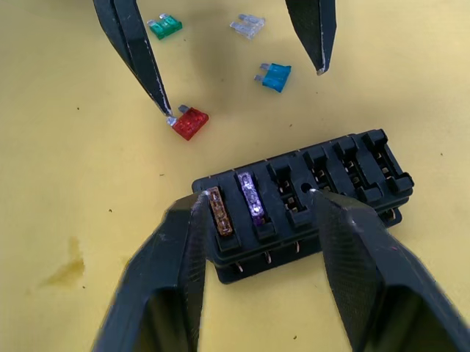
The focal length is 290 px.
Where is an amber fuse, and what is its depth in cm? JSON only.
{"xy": [219, 210], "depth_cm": 12.1}
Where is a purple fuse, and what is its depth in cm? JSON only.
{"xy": [251, 199], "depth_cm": 12.3}
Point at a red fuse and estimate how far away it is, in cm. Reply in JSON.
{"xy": [190, 123], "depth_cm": 16.2}
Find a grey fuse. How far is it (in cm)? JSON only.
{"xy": [248, 27], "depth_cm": 19.4}
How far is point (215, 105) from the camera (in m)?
0.170
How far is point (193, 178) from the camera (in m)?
0.152
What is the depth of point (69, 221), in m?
0.141
